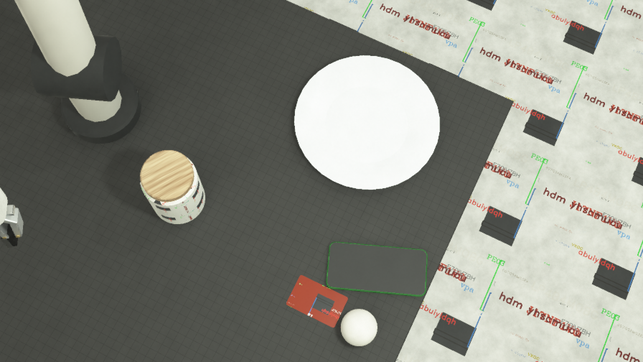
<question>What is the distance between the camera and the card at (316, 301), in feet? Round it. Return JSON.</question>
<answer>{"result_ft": 4}</answer>
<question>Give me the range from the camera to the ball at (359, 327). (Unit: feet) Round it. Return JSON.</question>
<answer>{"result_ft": 4}</answer>
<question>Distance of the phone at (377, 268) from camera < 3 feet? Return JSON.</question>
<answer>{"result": false}</answer>
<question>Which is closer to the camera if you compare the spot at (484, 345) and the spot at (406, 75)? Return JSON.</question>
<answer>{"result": "spot at (406, 75)"}</answer>
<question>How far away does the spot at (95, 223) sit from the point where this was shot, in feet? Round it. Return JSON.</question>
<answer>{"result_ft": 4}</answer>
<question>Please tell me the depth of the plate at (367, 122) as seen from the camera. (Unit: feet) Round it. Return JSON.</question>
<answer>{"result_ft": 4}</answer>
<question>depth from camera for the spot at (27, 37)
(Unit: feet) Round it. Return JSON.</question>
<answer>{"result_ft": 5}</answer>
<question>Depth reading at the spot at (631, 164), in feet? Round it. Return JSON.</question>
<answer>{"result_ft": 8}</answer>
